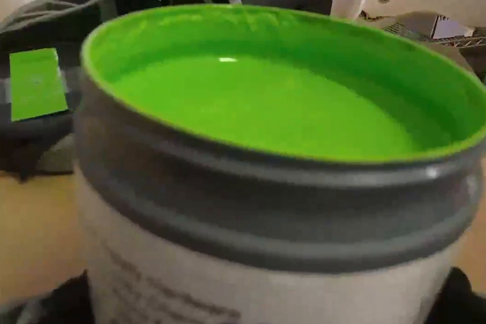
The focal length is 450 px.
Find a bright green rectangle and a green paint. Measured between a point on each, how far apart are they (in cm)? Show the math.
Bright green rectangle: pixel (35, 79), depth ~ 18.5 cm
Green paint: pixel (406, 107), depth ~ 9.4 cm
Gap in the image plane ~ 13.1 cm
Depth gap = 18.5 - 9.4 = 9.1 cm
Straight-line distance = sqrt(gap in the image plane**2 + depth gap**2) = sqrt(13.1**2 + 9.1**2) = 16.0 cm
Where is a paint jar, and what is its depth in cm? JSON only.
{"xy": [278, 181], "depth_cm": 5.2}
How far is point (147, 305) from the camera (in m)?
0.066
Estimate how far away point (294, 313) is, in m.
0.061
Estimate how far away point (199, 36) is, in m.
0.100
